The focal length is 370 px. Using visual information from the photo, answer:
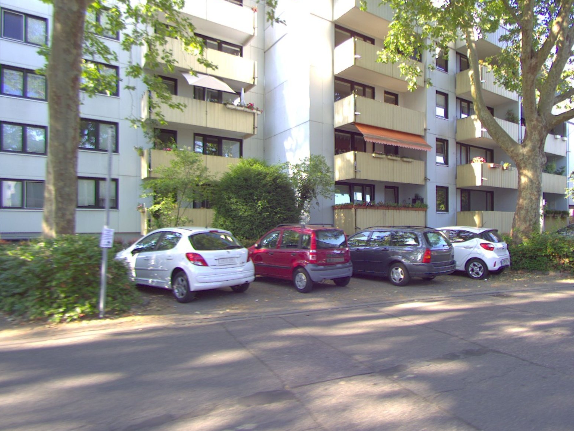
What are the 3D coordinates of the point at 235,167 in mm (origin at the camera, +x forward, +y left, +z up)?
(15436, 2083, 1918)

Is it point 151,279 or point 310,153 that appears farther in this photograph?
point 310,153

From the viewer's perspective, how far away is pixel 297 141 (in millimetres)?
19772

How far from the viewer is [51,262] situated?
6633 millimetres

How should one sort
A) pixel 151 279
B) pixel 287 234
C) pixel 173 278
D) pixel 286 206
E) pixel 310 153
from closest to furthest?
pixel 173 278
pixel 151 279
pixel 287 234
pixel 286 206
pixel 310 153

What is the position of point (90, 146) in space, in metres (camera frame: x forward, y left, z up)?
(18.84, 9.56, 3.25)

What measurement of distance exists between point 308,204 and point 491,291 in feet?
37.6

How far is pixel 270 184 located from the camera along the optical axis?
14.7m

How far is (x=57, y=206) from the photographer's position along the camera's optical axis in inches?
307

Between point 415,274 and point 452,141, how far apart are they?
14.7 m

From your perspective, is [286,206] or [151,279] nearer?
[151,279]

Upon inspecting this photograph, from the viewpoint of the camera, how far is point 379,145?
21.4 meters

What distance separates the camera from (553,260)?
36.6 feet

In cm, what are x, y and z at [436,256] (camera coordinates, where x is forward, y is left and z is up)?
(912, -384, -101)

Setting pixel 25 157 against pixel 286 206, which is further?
pixel 25 157

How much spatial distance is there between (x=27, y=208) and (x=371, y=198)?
1769 cm

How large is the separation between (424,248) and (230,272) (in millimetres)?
4820

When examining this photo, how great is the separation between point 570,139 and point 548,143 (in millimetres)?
3744

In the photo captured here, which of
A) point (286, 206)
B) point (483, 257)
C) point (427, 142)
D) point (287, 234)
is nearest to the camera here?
point (287, 234)

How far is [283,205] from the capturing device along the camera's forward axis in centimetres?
1481

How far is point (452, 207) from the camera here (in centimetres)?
2203

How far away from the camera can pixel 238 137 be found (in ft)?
74.5

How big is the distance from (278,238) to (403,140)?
12.7m
